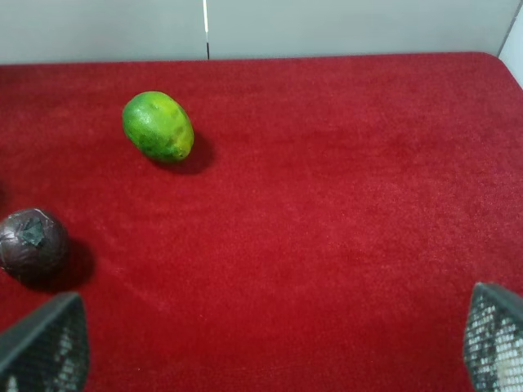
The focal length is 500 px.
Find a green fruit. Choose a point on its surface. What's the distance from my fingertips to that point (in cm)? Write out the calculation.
Where the fingertips would meet: at (273, 320), depth: about 12.0 cm
Green fruit: at (157, 124), depth: about 48.9 cm
Ahead = object depth - fingertip depth = 48.9 - 12.0 = 36.9 cm
Right of the fingertips: about -10.7 cm
Down from the fingertips: about -10.0 cm
Distance = sqrt(ahead^2 + right^2 + down^2) = sqrt(36.9^2 + (-10.7)^2 + (-10.0)^2) = 39.7 cm
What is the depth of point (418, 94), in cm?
62.5
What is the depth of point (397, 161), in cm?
54.4
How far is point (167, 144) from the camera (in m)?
0.493
